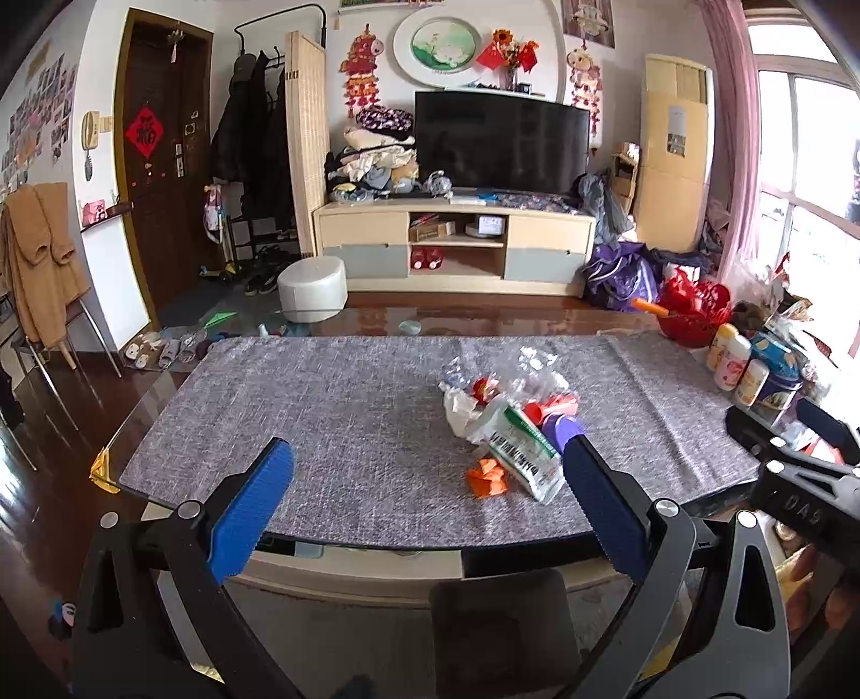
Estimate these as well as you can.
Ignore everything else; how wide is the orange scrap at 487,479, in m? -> 0.043 m
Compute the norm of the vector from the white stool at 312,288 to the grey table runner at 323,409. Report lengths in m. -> 0.970 m
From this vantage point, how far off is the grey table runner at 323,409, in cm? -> 45.9 cm
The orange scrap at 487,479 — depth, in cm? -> 33.1 cm
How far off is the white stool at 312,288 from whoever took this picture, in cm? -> 130.5 cm
